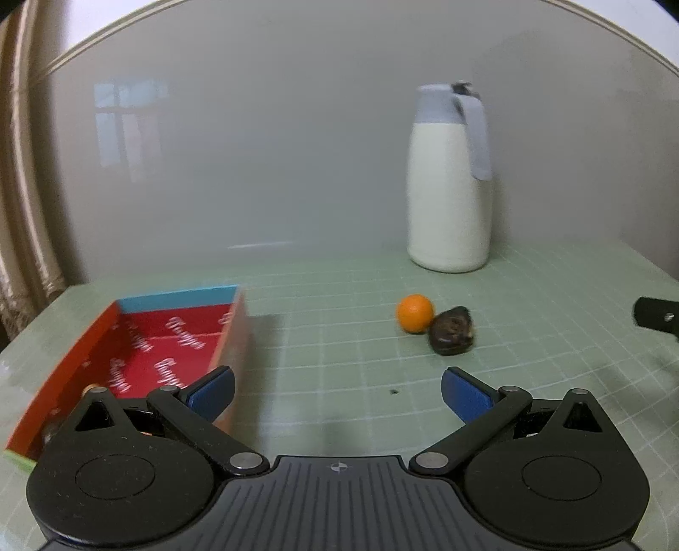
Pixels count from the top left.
will need to grip the orange, how wide is it

38 millimetres.

Can you measure the orange at (415, 313) to the dark fruit at (450, 330)?

40 millimetres.

Please estimate how far the red box at (140, 352) lies from the white jug at (450, 181).

435 millimetres.

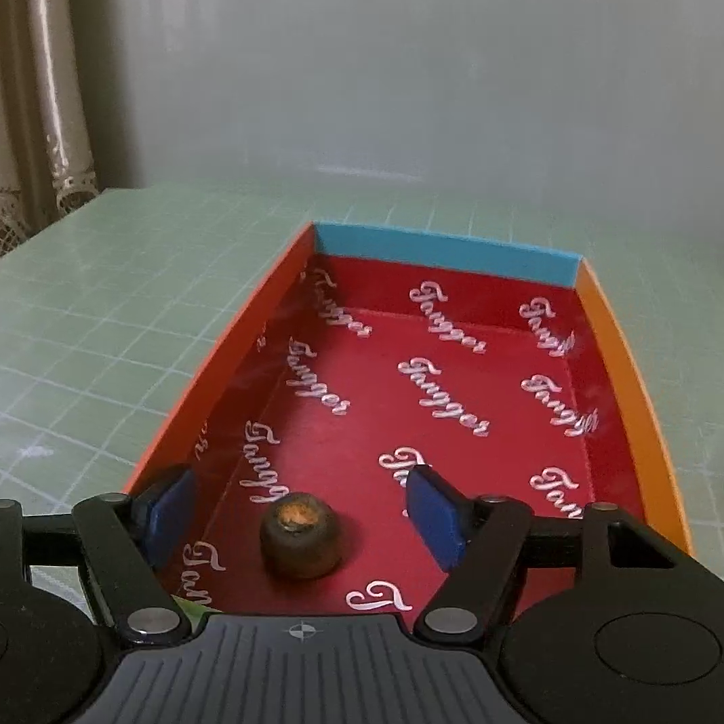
will need to grip the single dark brown fruit, how wide is it

28 millimetres.

Can you measure the single dark brown fruit at (301, 537) to the box at (634, 400)?

139 millimetres.

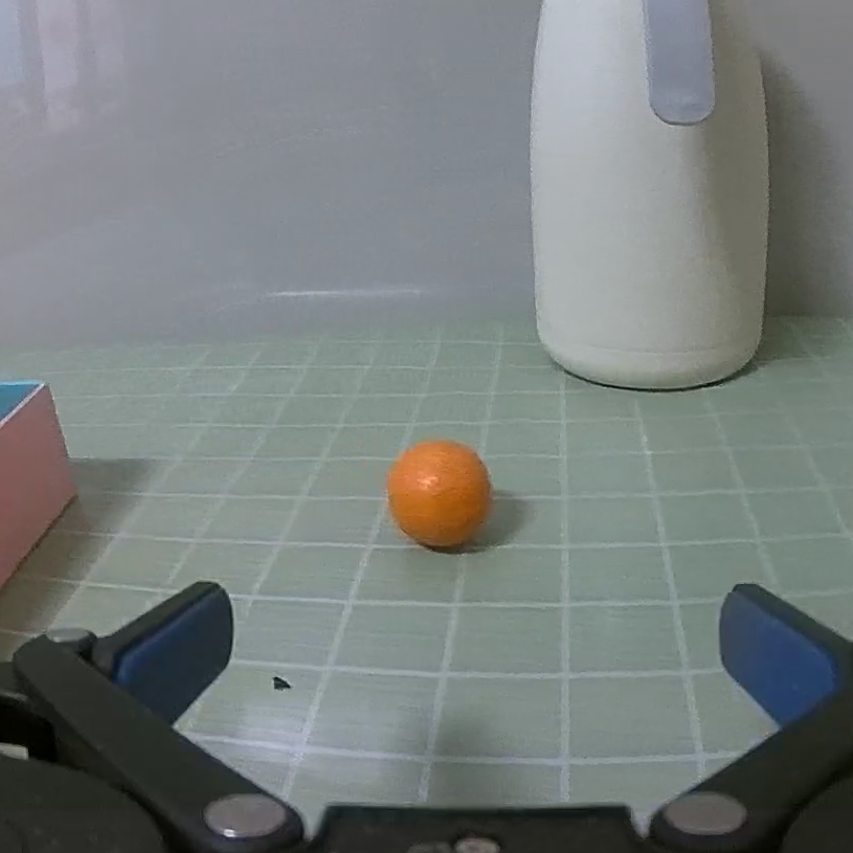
will need to grip the small orange, how wide is it

38 millimetres.

